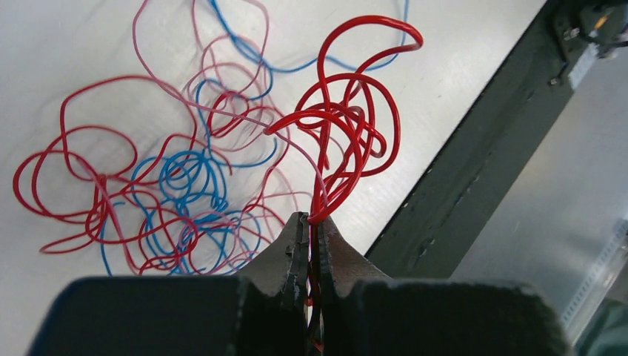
pixel (423, 131) range from camera: 0.319 meters
pixel (541, 15) z-depth: 0.361 meters
lens-to-pixel (586, 229) distance: 0.531 meters
